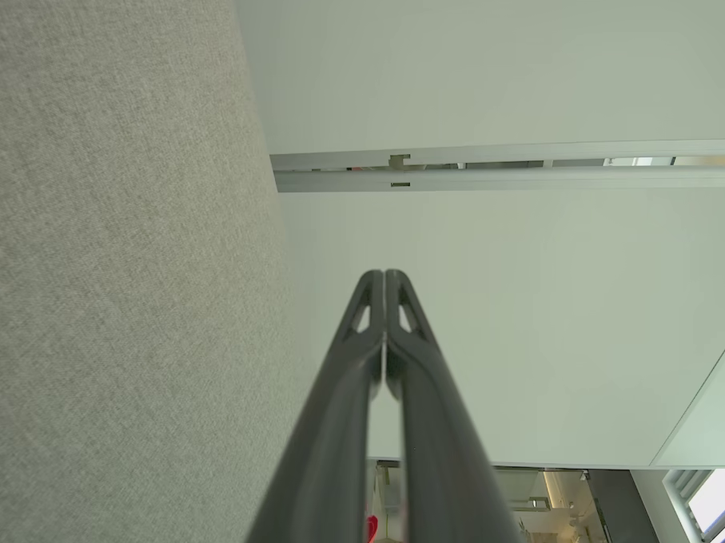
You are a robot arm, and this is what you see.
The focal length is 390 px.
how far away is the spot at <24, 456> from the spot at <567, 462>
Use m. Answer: About 1.331 m.
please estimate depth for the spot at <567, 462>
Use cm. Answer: 113.5 cm or so.
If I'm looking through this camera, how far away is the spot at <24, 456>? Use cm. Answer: I'd say 14.4 cm.
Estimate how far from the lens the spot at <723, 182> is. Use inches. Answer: Somewhere near 24.5 in.
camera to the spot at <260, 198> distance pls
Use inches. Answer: It's about 13.9 in away.
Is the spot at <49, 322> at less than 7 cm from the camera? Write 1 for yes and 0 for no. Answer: 0
